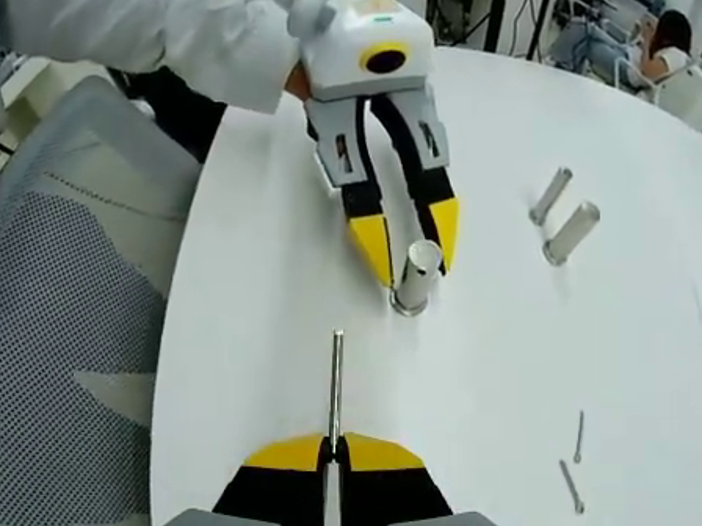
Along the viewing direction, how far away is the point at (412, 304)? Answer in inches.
8.6

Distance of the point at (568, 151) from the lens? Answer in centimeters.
32.6

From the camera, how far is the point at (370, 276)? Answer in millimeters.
245

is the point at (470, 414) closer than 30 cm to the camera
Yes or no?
yes

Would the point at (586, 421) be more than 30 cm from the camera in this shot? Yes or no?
no

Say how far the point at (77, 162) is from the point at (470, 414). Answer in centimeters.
36.2

